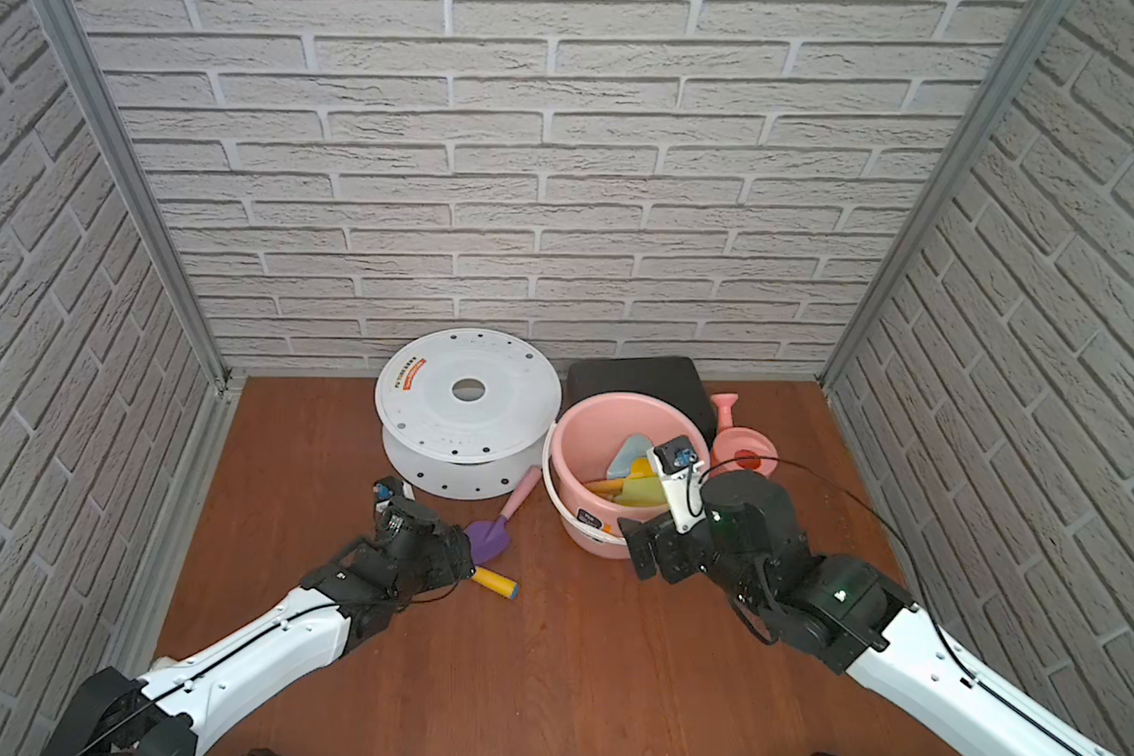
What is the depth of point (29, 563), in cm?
76.2
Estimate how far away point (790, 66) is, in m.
0.843
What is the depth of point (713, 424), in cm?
106.4
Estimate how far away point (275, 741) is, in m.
0.821
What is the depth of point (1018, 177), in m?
0.828
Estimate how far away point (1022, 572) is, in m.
0.812
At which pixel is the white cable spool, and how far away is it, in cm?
(462, 415), 104.6 cm
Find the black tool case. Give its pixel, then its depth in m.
(682, 370), 1.177 m
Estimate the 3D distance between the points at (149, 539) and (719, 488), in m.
0.909
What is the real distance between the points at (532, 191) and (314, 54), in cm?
34.9
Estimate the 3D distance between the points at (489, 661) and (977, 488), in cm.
72.0
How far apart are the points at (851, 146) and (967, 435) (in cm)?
44.4
